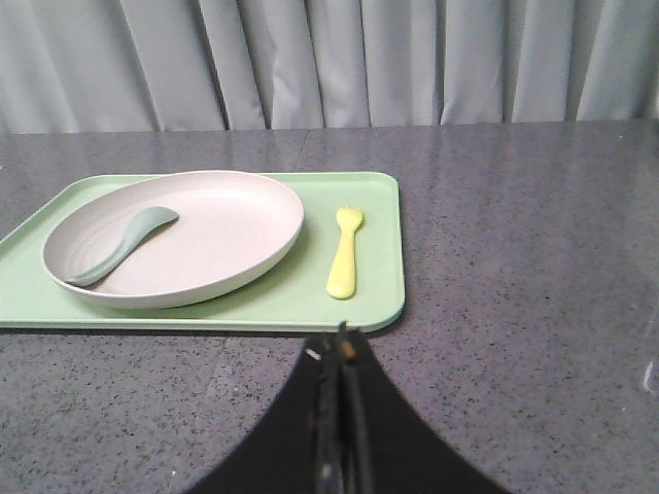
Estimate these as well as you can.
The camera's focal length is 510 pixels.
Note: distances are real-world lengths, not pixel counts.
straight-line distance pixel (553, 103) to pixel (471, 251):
38.7 cm.
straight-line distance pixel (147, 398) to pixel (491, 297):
25.5 cm.
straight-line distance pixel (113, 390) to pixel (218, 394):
7.0 cm.
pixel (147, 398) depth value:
32.4 cm.
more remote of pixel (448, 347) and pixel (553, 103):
Pixel (553, 103).
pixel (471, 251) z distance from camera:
44.7 cm.
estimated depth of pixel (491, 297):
38.9 cm.
